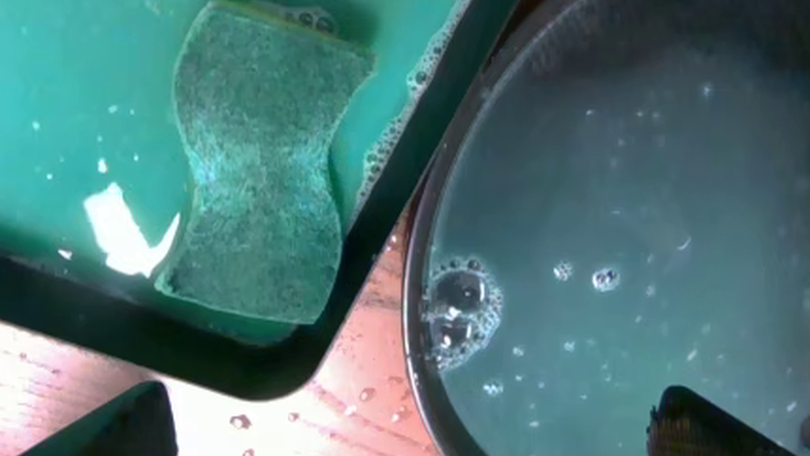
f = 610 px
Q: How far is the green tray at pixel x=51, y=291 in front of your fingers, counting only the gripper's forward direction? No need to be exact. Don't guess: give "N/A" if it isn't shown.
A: about 13 centimetres
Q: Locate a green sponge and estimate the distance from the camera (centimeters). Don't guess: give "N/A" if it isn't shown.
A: x=255, y=162, 23 centimetres
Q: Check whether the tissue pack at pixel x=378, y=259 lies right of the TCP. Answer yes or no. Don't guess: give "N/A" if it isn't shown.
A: N/A
